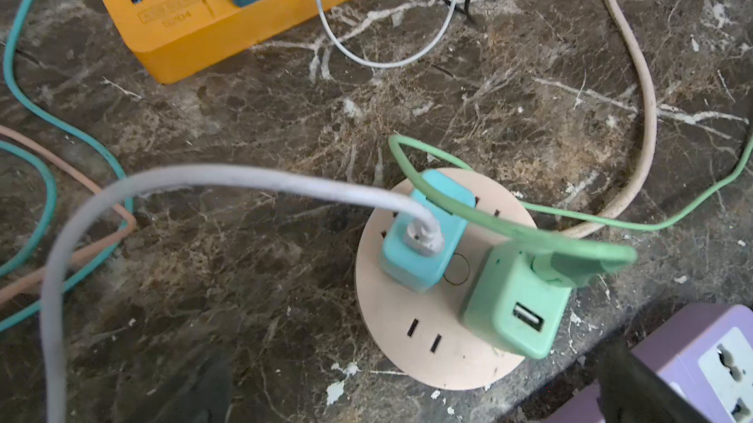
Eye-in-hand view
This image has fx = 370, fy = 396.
**If the green charger plug near <515, 303> were pushed a little toward the left edge of the frame, would it get farther from the centre?**
no

**If this photo were printed as a transparency, would the green charger plug near <515, 303> appear on the left or right when viewed face-up?**
right

